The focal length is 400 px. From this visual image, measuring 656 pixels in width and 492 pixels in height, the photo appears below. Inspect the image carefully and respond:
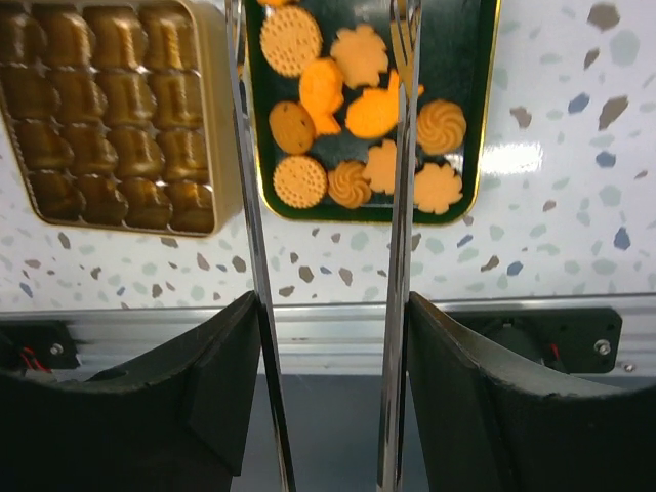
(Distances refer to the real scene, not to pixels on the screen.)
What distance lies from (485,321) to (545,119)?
0.188m

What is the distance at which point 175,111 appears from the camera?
337 millimetres

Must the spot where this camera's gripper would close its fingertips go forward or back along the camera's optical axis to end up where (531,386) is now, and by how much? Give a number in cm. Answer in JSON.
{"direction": "back", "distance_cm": 8.7}

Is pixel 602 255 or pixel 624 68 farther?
pixel 602 255

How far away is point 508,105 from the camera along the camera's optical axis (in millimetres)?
312

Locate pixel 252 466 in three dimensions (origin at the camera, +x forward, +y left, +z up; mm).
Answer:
(530, 111, -284)

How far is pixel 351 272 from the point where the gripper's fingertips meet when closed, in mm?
249

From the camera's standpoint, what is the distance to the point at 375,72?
299 millimetres

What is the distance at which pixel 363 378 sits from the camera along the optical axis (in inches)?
17.64

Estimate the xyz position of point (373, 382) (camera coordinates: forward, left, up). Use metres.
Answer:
(0.448, -0.042, -0.145)

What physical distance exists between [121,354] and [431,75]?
47.0 centimetres

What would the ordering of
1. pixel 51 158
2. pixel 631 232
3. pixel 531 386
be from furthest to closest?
pixel 51 158 > pixel 631 232 > pixel 531 386

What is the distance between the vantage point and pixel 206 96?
0.293 meters

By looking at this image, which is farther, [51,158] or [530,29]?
[51,158]

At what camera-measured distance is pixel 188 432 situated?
0.245 feet

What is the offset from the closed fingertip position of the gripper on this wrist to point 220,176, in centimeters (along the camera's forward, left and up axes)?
(18.0, 9.3, 8.0)

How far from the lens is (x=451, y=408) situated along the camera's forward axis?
0.088 metres

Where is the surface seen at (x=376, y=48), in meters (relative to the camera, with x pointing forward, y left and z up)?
(0.292, -0.029, 0.148)

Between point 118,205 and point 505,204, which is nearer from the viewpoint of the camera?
point 505,204

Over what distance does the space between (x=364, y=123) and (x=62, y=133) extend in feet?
0.844

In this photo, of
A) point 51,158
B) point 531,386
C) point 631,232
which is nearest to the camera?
point 531,386

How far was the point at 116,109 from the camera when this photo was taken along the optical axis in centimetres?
33.4

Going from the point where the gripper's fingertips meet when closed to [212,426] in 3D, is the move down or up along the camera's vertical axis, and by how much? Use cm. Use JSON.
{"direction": "down", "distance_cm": 2.1}

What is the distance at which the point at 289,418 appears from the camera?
493 mm

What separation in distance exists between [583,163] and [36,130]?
1.510 ft

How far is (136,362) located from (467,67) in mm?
309
